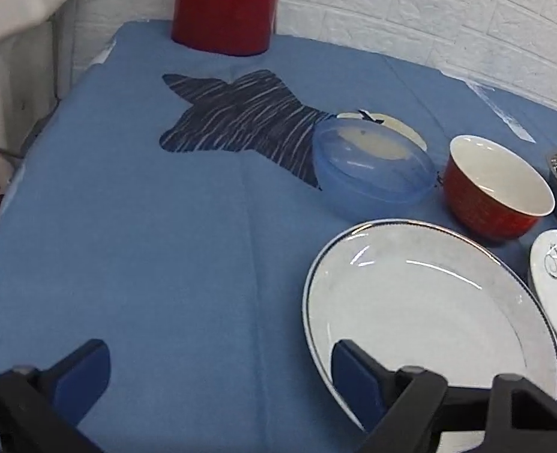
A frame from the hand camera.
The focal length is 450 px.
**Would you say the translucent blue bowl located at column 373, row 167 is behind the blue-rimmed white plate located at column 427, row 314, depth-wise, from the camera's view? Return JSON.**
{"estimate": true}

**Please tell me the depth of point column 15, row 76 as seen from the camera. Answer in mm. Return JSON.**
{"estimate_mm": 488}

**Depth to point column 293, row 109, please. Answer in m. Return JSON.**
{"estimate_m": 0.466}

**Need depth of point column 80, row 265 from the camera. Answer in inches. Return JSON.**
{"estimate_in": 10.0}

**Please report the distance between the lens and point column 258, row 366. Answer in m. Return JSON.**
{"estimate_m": 0.235}

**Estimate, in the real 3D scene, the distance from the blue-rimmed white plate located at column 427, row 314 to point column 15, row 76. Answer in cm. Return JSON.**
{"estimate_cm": 54.7}

